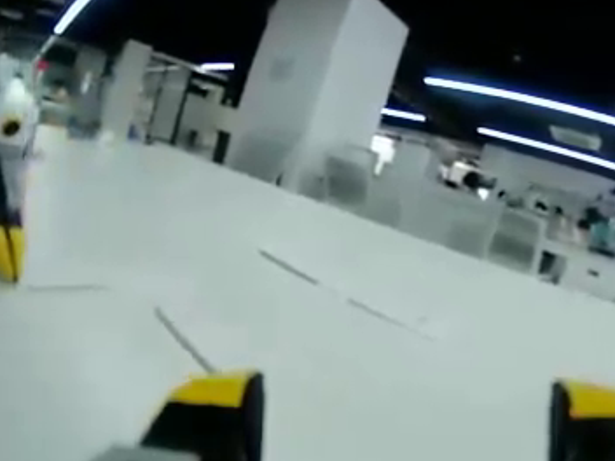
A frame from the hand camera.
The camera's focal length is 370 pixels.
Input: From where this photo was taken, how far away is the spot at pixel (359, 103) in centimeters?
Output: 303 centimeters
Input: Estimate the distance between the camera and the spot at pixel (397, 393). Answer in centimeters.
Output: 26 centimeters
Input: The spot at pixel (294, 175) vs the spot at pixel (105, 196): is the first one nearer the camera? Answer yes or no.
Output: No
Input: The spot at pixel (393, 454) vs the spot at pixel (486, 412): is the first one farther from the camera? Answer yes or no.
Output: No
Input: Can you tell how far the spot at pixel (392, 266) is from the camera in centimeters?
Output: 60 centimeters
